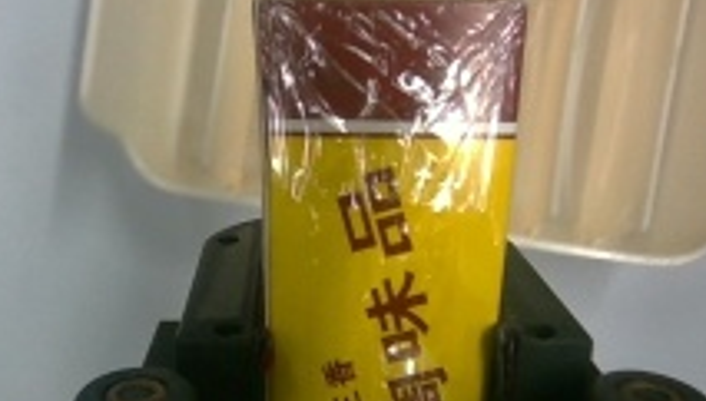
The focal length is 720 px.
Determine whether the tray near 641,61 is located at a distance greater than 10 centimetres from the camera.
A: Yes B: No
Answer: A
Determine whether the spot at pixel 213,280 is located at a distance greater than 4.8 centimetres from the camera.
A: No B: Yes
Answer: B
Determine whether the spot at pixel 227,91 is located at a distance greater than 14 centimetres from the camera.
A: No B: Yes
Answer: B
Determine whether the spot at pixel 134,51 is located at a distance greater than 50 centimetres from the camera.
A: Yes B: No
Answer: B
